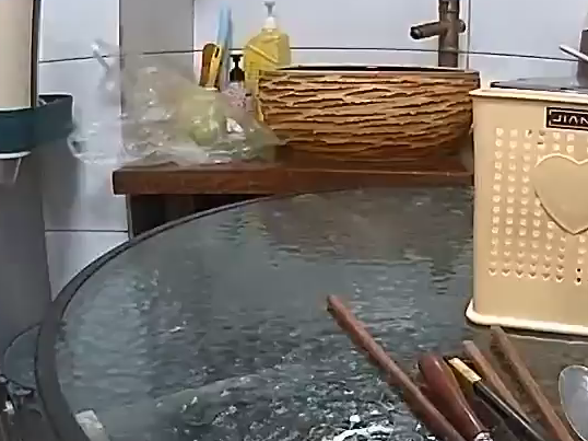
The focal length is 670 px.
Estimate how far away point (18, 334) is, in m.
1.02
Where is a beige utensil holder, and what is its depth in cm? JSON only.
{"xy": [577, 175], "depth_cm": 40.1}
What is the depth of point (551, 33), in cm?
134.3
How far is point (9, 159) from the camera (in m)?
0.85
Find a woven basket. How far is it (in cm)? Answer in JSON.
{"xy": [365, 111], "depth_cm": 99.6}
